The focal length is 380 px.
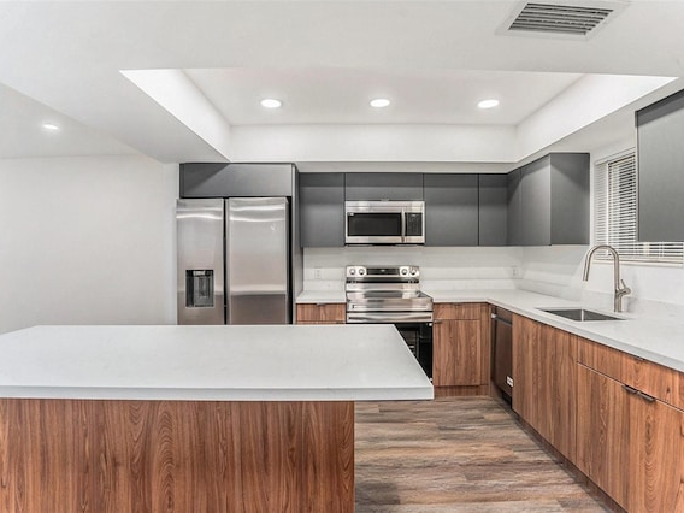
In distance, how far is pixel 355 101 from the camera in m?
2.77

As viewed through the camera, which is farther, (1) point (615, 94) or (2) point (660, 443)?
(1) point (615, 94)

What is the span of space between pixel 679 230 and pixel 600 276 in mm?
1140

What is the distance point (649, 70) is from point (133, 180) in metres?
4.56

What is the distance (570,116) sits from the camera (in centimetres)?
252

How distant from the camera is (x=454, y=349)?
10.9ft

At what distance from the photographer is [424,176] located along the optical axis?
3641 millimetres

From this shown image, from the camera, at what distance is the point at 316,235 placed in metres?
3.66

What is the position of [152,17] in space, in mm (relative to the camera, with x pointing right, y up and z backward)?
(-638, 806, -1280)

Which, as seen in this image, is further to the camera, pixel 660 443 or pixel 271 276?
pixel 271 276

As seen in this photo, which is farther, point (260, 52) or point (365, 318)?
point (365, 318)

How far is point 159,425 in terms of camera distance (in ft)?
4.54

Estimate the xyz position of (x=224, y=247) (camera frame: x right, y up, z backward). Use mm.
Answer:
(-1017, 79, -3285)

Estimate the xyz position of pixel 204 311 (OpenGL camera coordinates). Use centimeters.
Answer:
(-120, -48, -331)

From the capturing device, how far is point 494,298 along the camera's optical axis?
3279 millimetres

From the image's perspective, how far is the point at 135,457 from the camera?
1391mm

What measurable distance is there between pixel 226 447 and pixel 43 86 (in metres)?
1.81

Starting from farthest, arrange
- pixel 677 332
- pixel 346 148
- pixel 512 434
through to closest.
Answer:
pixel 346 148
pixel 512 434
pixel 677 332

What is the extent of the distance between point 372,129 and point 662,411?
2.70 meters

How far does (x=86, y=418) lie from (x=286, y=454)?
29.3 inches

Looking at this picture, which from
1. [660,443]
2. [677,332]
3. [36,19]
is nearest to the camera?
[36,19]

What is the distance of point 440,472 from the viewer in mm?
2206

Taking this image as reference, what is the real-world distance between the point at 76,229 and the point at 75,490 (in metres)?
3.76
